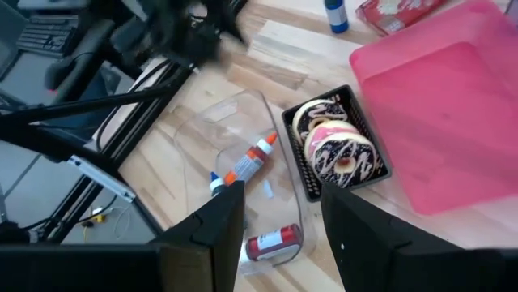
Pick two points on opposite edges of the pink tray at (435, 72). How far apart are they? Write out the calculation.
Actual size ≈ 25.4 cm
Edges: (424, 20), (493, 199)
Size in the image = √((493 − 424)² + (199 − 20)²) = 192 px
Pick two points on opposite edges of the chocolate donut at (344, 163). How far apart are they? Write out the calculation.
Actual size ≈ 8.0 cm
Edges: (312, 160), (376, 160)
Size in the image = 376 − 312 = 64 px
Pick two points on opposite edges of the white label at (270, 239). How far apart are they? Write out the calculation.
Actual size ≈ 3.6 cm
Edges: (258, 243), (281, 236)
Size in the image = √((281 − 258)² + (243 − 236)²) = 24 px
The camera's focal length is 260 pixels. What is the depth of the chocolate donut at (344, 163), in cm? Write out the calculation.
Distance = focal length × actual size ÷ size in the image = 260 × 8.0 ÷ 64 = 32.5 cm
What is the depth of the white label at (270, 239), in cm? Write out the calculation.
Distance = focal length × actual size ÷ size in the image = 260 × 3.6 ÷ 24 = 39.0 cm
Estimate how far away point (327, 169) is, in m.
0.35
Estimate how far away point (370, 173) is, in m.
0.34
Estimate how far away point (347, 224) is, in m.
0.08
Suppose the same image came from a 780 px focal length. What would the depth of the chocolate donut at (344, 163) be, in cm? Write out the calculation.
Distance = focal length × actual size ÷ size in the image = 780 × 8.0 ÷ 64 = 97.5 cm
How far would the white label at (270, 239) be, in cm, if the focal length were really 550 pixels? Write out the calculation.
Distance = focal length × actual size ÷ size in the image = 550 × 3.6 ÷ 24 = 82.5 cm
